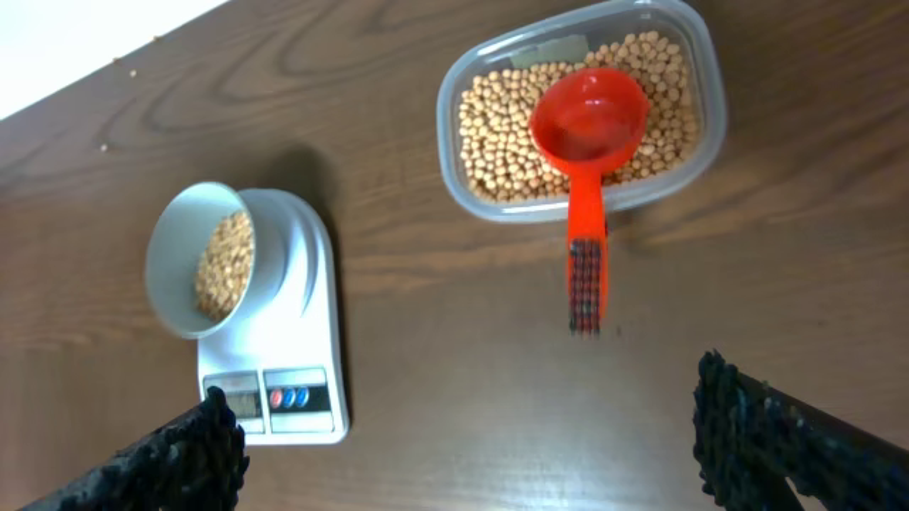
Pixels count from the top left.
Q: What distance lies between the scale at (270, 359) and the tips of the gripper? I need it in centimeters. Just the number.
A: 34.0
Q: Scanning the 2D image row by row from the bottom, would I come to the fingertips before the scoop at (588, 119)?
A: yes
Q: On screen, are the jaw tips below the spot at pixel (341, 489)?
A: no
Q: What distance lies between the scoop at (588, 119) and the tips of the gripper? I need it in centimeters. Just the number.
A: 24.1
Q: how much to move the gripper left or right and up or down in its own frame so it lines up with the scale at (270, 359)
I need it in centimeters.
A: 15.5 left, then 17.5 down
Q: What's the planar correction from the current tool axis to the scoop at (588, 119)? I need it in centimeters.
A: 8.5 right, then 2.8 up
